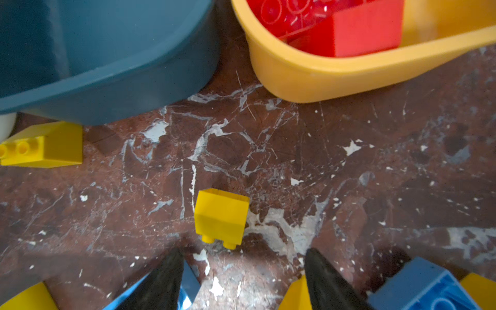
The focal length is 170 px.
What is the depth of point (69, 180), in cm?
14.7
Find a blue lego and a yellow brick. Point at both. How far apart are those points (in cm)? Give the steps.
Blue lego: at (422, 287), depth ≈ 10.1 cm
Yellow brick: at (221, 209), depth ≈ 10.6 cm
Difference across the image ≈ 12.4 cm
Depth difference = 10.6 − 10.1 = 0.5 cm
Distance = √(difference across the image² + depth difference²) = √(12.4² + 0.5²) = 12.4 cm
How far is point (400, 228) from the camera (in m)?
0.12
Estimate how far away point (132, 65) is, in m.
0.08
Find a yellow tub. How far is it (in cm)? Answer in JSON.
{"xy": [447, 27], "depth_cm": 12.4}
